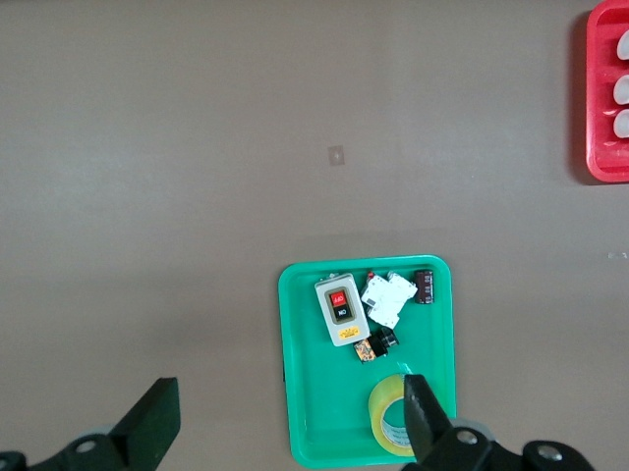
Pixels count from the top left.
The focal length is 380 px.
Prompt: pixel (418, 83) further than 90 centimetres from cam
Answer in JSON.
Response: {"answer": false}

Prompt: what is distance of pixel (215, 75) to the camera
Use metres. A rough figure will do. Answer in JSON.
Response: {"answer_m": 0.58}

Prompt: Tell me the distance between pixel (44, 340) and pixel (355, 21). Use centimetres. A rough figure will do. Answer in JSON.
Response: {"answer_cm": 71}

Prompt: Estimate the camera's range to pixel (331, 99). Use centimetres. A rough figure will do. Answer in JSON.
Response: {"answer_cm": 58}

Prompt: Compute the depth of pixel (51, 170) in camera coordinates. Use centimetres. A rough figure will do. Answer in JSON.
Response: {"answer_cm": 59}

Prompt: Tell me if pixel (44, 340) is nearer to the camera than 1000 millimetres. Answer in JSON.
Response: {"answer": true}

